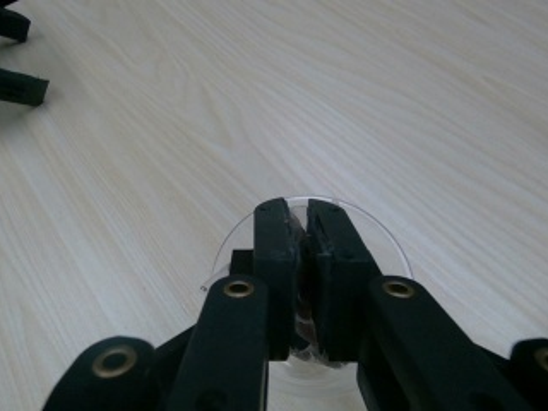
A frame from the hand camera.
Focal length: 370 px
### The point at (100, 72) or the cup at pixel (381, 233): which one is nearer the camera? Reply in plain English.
Of the point at (100, 72) and the cup at pixel (381, 233), nearest the camera position is the cup at pixel (381, 233).

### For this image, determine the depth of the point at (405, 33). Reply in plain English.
The camera is separated from the point at (405, 33) by 32.6 centimeters.

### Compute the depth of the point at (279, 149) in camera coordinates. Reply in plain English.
The distance from the camera to the point at (279, 149) comes out to 27.3 centimeters.

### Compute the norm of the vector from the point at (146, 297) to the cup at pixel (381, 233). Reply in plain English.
The estimated distance from the cup at pixel (381, 233) to the point at (146, 297) is 15.1 centimeters.

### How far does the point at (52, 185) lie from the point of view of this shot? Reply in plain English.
Along the camera's viewing axis, the point at (52, 185) is 26.5 centimeters out.

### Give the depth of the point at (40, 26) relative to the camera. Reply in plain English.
The point at (40, 26) sits 35.5 centimeters from the camera.

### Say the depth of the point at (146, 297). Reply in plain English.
Relative to the camera, the point at (146, 297) sits at a depth of 22.5 centimeters.

